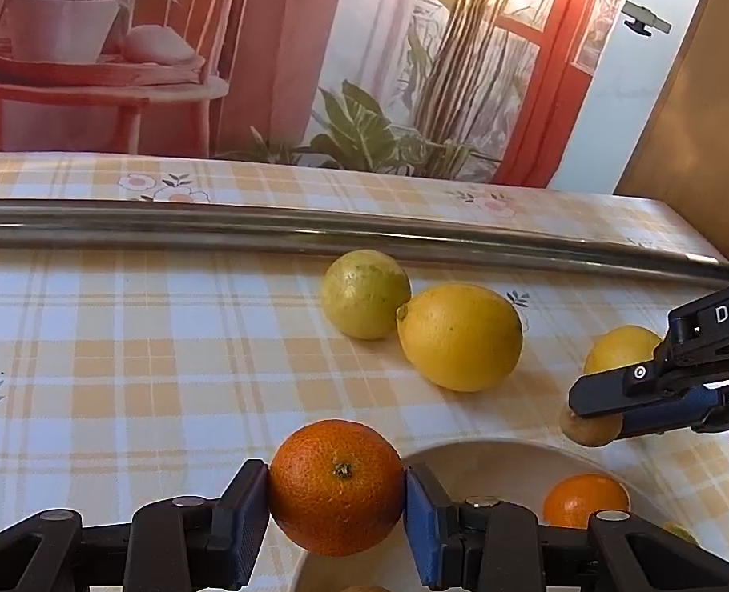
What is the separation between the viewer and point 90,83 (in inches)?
25.45

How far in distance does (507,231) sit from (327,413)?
8.17 inches

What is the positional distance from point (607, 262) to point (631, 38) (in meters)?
0.738

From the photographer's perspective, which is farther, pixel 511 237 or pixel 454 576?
pixel 511 237

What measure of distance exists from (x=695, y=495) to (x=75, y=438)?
0.322 meters

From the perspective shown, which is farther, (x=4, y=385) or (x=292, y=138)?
(x=292, y=138)

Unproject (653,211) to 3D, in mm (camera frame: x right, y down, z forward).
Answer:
(341, -103, 647)

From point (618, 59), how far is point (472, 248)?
916mm

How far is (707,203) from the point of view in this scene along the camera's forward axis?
0.684 meters

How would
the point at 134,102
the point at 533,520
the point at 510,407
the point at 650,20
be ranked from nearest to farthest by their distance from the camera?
the point at 533,520, the point at 510,407, the point at 134,102, the point at 650,20

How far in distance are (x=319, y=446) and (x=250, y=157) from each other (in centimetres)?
68.8

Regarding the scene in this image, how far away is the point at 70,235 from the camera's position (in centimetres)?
30.8

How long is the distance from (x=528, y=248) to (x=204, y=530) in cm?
35.6

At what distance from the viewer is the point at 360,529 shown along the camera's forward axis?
0.136 metres

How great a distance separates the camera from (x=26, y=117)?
0.646 meters

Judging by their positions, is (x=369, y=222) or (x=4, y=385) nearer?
(x=4, y=385)

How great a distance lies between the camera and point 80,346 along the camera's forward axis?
263mm

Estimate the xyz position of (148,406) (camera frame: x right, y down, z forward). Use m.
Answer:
(-0.095, 0.048, 0.249)

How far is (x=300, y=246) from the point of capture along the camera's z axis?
35.8cm

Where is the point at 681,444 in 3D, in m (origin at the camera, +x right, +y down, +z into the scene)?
(0.195, 0.088, 0.323)

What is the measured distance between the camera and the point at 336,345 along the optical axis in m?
0.315

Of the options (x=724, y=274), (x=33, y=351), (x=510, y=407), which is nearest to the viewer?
(x=33, y=351)

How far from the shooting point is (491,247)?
40.5 cm
